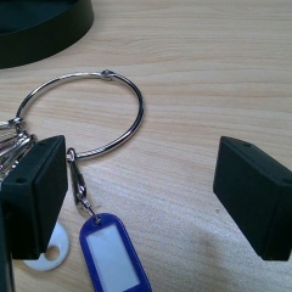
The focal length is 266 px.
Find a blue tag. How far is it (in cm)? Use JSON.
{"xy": [113, 249], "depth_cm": 11.5}
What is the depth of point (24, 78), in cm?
22.1
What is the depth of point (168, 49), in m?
0.221
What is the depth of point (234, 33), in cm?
22.4
